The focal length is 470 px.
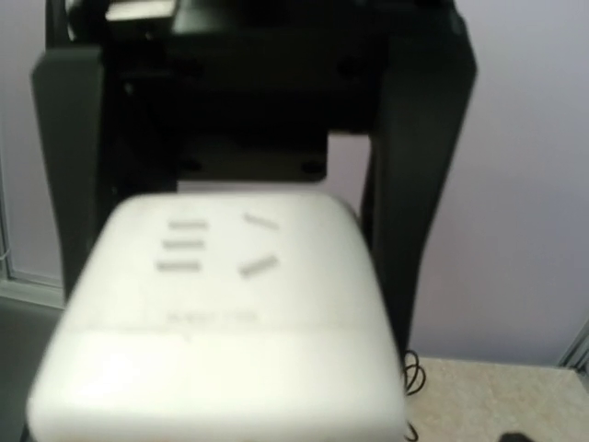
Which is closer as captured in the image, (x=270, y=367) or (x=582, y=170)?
(x=270, y=367)

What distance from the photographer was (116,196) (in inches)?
4.19

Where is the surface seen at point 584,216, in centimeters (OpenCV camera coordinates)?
(45.4, -0.7, 65.2)

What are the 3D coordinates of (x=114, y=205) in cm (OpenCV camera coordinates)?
(-4.1, -0.4, 10.5)

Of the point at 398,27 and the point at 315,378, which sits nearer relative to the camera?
the point at 315,378

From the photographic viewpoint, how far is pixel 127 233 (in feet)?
0.280

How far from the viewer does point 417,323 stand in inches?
29.23

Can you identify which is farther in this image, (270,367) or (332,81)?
(332,81)

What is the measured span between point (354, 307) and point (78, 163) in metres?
0.067

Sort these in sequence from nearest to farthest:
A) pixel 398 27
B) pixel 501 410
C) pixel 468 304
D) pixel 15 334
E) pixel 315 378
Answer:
pixel 315 378
pixel 398 27
pixel 15 334
pixel 501 410
pixel 468 304

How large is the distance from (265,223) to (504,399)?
73.3 centimetres

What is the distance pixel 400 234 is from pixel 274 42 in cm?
4.8

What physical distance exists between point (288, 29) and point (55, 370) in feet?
0.252

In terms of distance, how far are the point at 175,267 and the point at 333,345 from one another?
1.18 inches

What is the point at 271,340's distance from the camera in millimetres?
65

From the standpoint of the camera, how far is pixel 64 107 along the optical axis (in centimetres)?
9.7

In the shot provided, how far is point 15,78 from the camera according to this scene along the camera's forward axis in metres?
0.562

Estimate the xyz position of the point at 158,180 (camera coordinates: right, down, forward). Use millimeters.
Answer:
(-38, -12, 132)

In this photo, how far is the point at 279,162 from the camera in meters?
0.140

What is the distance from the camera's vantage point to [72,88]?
9.7cm

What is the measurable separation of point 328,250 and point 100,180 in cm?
5.3

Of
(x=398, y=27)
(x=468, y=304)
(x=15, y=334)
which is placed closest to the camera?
(x=398, y=27)

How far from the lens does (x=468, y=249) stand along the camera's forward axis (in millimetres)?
673
